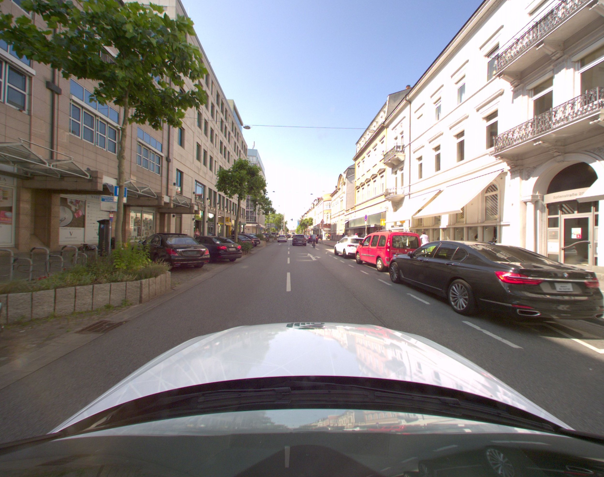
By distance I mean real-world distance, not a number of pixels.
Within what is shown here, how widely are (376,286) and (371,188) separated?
28.0 m

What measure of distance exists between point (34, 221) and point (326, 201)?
70.1 meters

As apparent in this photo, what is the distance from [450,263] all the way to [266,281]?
203 inches

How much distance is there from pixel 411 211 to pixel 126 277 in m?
18.1

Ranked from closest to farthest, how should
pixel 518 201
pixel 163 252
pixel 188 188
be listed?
1. pixel 163 252
2. pixel 518 201
3. pixel 188 188

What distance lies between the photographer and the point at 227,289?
6.60 meters

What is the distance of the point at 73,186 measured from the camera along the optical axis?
10856 millimetres

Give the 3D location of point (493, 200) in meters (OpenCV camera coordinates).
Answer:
(11.29, -2.21, 13.73)

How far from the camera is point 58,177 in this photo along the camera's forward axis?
34.9ft

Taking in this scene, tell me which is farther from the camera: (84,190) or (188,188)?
(188,188)

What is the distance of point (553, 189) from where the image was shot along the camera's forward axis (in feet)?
34.5

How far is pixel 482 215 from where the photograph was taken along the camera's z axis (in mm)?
13740

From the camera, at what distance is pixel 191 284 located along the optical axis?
7.53 metres

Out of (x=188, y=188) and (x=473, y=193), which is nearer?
(x=473, y=193)

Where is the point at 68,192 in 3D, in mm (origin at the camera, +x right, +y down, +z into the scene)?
(-12175, -2392, 12140)

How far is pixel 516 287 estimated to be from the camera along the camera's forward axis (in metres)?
3.83

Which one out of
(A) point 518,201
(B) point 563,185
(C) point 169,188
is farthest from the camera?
(C) point 169,188

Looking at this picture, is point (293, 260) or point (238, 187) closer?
point (293, 260)

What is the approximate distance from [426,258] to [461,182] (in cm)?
1237

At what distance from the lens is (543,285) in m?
3.83

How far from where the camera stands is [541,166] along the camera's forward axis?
10.4 metres

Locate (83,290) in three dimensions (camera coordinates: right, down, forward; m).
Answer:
(-4.34, 1.03, 4.66)

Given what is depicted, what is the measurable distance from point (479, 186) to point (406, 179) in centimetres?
1019
